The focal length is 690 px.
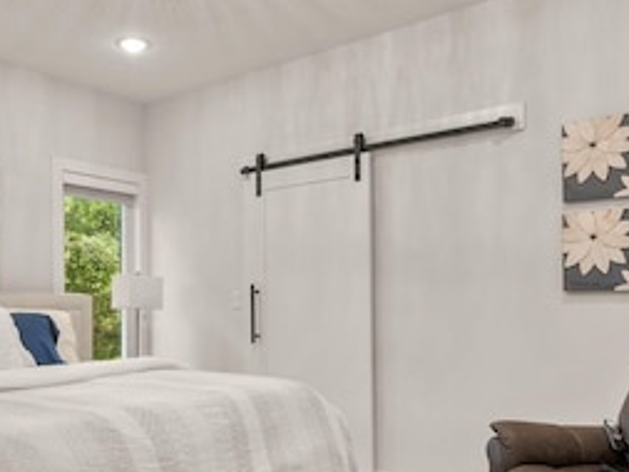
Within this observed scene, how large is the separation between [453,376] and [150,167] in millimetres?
2796

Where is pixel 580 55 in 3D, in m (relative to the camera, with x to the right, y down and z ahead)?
(1.21, -0.82, 3.54)

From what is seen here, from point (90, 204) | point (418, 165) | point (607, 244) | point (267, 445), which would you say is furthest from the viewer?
point (90, 204)

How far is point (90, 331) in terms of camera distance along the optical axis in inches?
174

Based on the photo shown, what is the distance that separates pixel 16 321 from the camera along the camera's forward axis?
3644 mm

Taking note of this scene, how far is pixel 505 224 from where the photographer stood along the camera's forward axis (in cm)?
365

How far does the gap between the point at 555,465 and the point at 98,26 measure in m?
3.14

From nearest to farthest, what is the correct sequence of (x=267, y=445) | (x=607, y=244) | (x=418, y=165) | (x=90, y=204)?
(x=267, y=445), (x=607, y=244), (x=418, y=165), (x=90, y=204)

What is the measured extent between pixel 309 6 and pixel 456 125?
3.24ft

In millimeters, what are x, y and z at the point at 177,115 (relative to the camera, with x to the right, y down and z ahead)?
(-1031, -869, 5098)

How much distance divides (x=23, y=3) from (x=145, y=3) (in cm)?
62

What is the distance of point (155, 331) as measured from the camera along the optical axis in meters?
5.08

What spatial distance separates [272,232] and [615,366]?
2.13 metres

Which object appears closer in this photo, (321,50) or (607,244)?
(607,244)

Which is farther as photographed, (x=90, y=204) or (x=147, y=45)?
(x=90, y=204)

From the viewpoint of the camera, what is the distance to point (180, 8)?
370 cm

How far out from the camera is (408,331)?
3913mm

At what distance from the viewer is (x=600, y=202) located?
11.1 ft

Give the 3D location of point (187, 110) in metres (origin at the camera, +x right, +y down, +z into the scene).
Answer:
(-0.95, -0.89, 5.04)

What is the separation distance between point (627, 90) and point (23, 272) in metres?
3.47

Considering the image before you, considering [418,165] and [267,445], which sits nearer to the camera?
[267,445]

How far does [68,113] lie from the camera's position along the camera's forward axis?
15.3ft

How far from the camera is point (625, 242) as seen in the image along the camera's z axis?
328 cm
